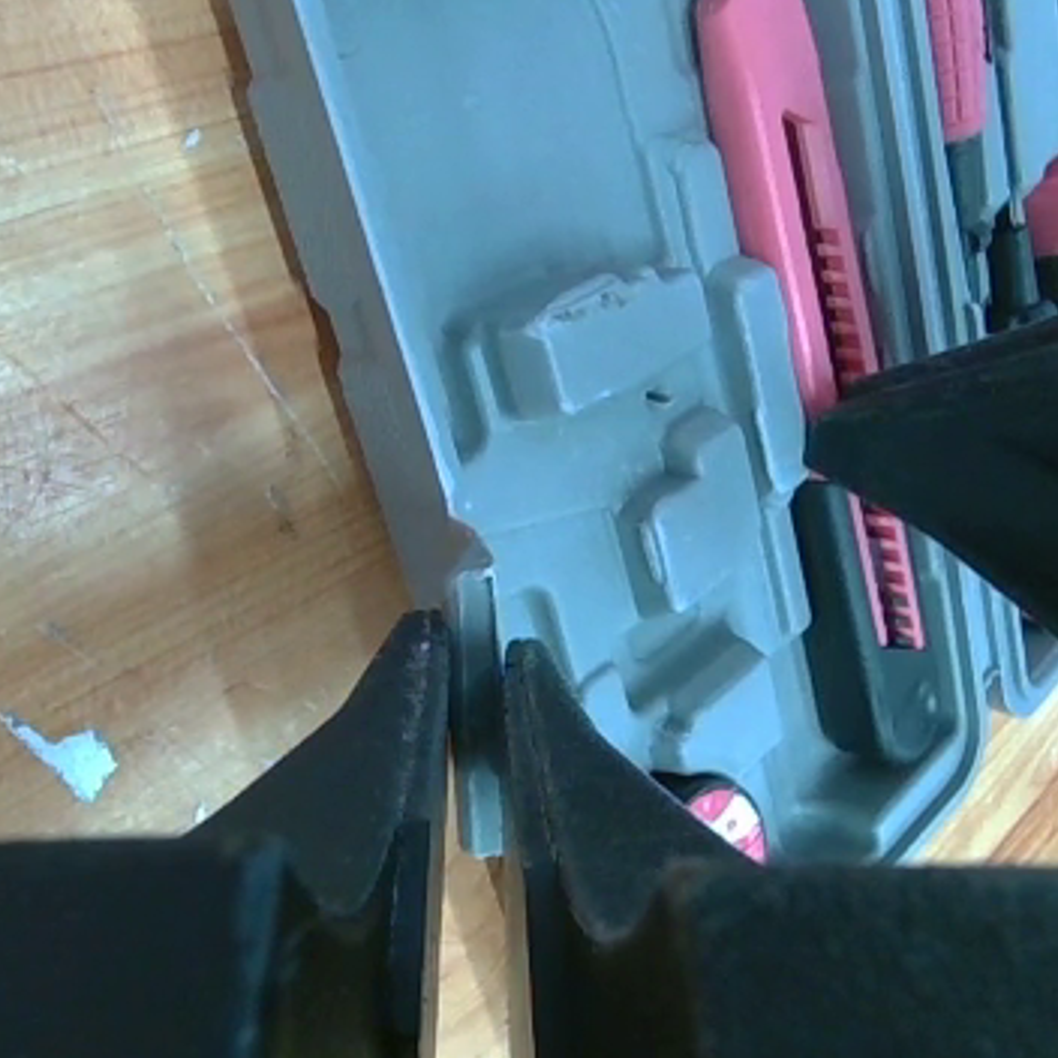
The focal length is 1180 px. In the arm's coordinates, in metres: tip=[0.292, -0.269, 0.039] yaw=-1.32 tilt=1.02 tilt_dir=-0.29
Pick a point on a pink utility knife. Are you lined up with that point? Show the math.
Pink utility knife: at (752, 22)
Spot straight below the gripper: (342, 621)
Gap right in the image ≈ 0.066 m
Gap up in the image ≈ 0.098 m
Image right, in the arm's axes = (cos(yaw), sin(yaw)) = (cos(-1.32), sin(-1.32)) = (0.248, -0.969)
Image up, in the arm's axes = (-sin(yaw), cos(yaw)) = (0.969, 0.248)
Move = gap right × image right + gap up × image up = 0.066 × (0.248, -0.969) + 0.098 × (0.969, 0.248) = (0.111, -0.040) m
New position = tip + move = (0.292, -0.269) + (0.111, -0.040) = (0.403, -0.309) m
Length of the move = √(0.111² + (-0.040)²) = 0.118 m
Lined up (within 0.02 m)? 0.118 ≥ 0.02, so no
